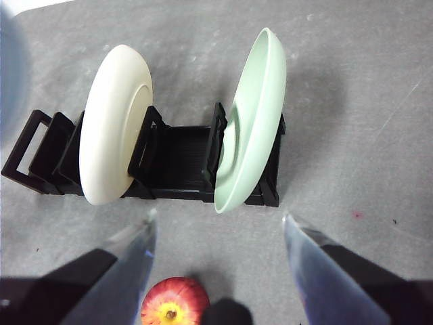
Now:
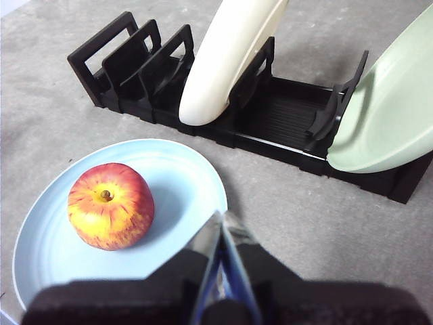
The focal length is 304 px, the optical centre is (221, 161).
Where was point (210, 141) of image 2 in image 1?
[136, 198]
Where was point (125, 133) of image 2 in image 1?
[71, 212]
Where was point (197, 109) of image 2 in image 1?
[104, 200]
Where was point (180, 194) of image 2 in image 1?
hidden
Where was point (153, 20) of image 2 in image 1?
[59, 112]
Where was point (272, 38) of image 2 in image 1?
[151, 107]
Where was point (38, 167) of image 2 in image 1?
[15, 263]
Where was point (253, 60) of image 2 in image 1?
[139, 135]
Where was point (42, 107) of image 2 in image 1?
[1, 208]
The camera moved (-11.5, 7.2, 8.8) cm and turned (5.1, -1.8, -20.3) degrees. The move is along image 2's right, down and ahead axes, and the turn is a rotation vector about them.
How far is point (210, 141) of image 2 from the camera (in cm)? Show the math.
In image 1: (136, 198)
Lens distortion: small
Corrected for the turn = (136, 198) rotated by (-5.1, 1.8, 20.3) degrees = (133, 194)
Parallax in x = 133 − 210 = -77 px
Pixels from centre = 133 − 221 = -88 px
Depth = (focal length × move right − pixels from centre × move ahead) / parallax = (304 × (-11.5) − (-88) × 8.8) / (-77) = (-3496 − (-774.4)) / (-77) = -2721.6 / (-77) = 35.3 cm
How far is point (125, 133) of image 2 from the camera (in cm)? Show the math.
In image 1: (71, 212)
Lens distortion: small
Corrected for the turn = (71, 212) rotated by (-5.1, 1.8, 20.3) degrees = (68, 185)
Parallax in x = 68 − 125 = -57 px
Pixels from centre = 68 − 221 = -153 px
Depth = (focal length × move right − pixels from centre × move ahead) / parallax = (304 × (-11.5) − (-153) × 8.8) / (-57) = (-3496 − (-1346.4)) / (-57) = -2149.6 / (-57) = 37.7 cm
